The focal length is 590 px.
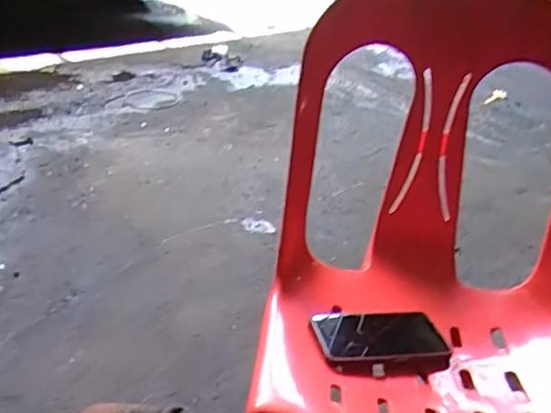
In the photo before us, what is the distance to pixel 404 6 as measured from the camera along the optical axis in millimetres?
765

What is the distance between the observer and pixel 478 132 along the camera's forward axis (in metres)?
2.400

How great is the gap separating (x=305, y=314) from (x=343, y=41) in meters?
0.344

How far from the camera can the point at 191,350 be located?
1160 mm

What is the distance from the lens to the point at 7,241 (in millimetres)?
1454

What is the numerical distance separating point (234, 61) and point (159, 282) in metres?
1.671

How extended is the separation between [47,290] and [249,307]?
43.6 cm

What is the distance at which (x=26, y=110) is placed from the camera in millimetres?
1880

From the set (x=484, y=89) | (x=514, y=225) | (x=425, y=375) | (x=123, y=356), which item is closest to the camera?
(x=425, y=375)

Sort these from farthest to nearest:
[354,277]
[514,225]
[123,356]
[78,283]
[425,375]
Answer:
[514,225], [78,283], [123,356], [354,277], [425,375]

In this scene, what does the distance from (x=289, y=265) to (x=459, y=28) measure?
0.393 metres

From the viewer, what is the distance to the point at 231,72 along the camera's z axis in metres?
2.648

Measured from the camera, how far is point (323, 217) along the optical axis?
5.492 feet

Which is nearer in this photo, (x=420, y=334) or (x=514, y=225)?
(x=420, y=334)

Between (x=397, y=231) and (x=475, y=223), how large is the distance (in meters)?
0.969

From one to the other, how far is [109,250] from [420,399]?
3.181 ft

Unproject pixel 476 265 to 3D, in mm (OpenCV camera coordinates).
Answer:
(548, 162, 1601)

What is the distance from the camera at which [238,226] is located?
154.6 centimetres

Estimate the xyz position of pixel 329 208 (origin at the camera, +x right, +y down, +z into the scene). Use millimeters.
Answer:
(158, 7, 1714)

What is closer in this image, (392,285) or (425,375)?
(425,375)

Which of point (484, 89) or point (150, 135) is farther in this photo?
point (484, 89)

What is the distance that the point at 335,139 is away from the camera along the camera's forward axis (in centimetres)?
211.7

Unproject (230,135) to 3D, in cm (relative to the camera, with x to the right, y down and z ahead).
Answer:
(-16.1, -25.5, 209.9)
